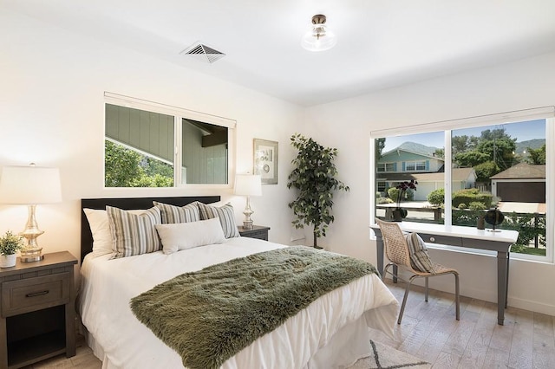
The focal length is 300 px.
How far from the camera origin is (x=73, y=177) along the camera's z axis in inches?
98.3

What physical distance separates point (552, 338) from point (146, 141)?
13.2 feet

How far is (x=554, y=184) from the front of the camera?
2.82m

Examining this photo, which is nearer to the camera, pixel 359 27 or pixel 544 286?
pixel 359 27

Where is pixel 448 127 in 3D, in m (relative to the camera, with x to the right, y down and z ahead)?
(1.97, -0.65, 3.40)

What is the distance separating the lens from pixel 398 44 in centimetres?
265

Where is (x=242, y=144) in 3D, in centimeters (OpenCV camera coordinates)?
(-46, -53, 386)

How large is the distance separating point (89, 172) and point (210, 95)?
1554 millimetres

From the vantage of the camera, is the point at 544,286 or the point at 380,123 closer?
the point at 544,286

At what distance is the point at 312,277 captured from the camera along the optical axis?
1.78 metres

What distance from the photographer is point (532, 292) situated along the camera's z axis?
2910mm

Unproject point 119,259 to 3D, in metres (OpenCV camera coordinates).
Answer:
(-1.15, 0.55, 2.16)

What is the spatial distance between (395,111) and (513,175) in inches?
57.6

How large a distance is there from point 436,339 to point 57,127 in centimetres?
350

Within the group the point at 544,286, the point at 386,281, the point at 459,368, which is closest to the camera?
the point at 459,368

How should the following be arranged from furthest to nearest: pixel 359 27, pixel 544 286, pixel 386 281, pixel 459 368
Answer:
pixel 386 281 → pixel 544 286 → pixel 359 27 → pixel 459 368

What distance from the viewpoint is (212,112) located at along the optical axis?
3.52m

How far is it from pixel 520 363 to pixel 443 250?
1516 mm

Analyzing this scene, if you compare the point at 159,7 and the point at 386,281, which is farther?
the point at 386,281

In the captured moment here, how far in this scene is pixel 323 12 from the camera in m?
2.16

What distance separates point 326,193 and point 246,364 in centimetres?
311

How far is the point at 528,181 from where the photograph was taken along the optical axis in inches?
119

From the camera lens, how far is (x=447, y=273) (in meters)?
2.65
